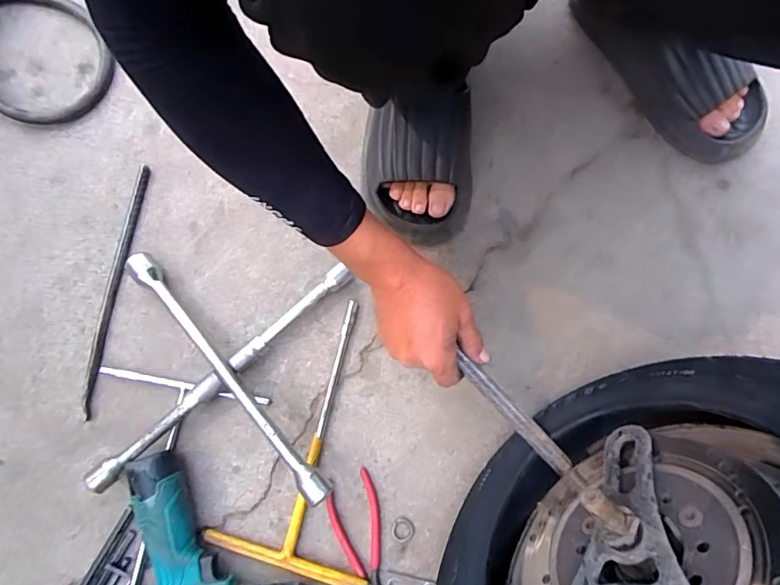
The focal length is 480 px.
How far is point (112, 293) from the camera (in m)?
0.555
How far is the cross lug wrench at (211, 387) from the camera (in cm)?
51.5
